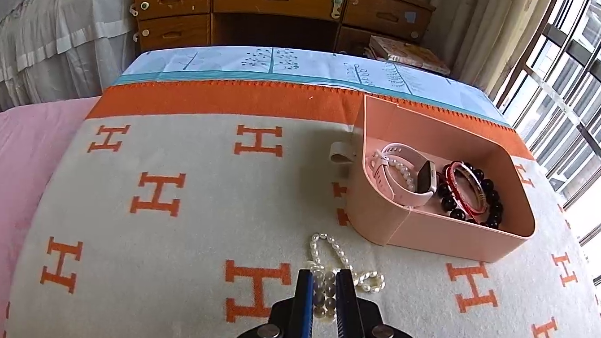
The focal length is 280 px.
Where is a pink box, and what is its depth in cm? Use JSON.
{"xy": [384, 222], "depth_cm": 18.9}
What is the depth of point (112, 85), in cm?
28.3
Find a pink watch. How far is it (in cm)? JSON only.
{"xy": [419, 197], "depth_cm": 21.7}
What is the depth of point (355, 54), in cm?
97.2
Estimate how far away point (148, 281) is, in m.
0.162
